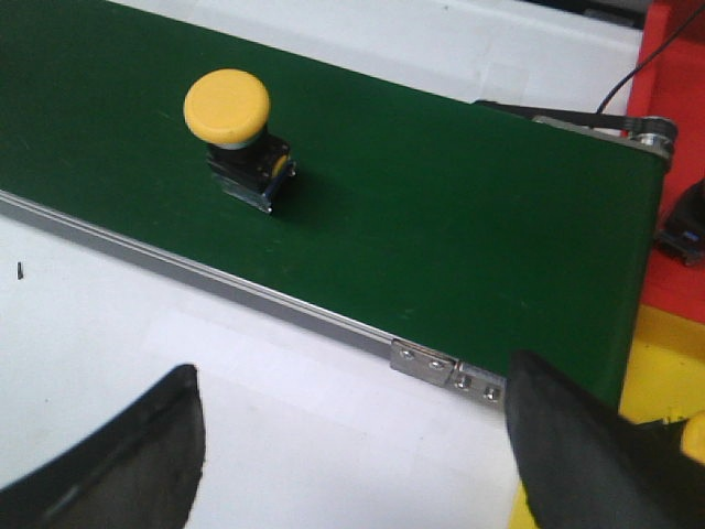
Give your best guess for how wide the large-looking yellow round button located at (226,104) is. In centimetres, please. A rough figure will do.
4
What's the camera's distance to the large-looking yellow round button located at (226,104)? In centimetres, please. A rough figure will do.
23
